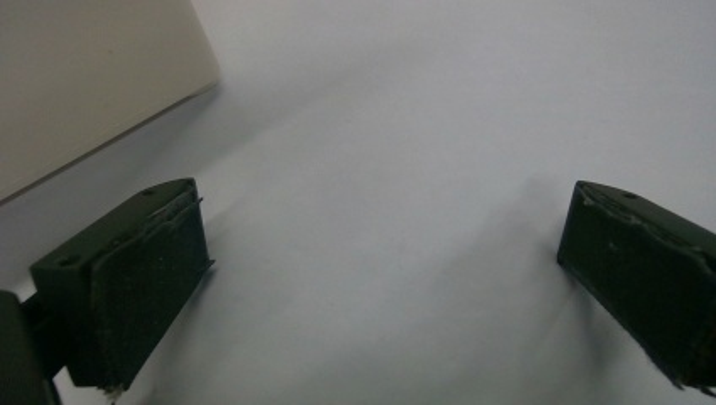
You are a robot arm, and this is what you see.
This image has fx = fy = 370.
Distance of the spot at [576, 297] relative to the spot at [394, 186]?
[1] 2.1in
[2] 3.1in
[1]
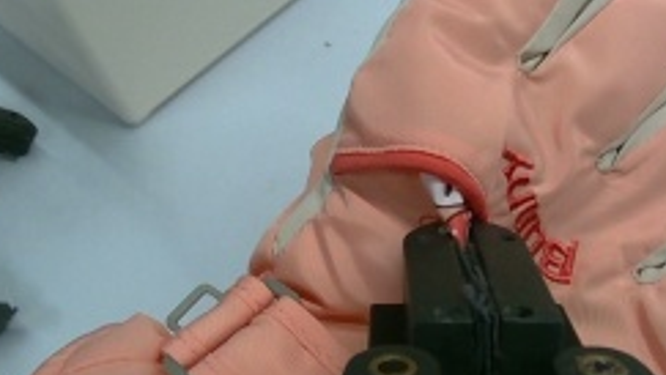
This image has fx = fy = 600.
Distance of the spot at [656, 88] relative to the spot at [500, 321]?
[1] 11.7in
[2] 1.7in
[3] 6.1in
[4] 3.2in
[4]
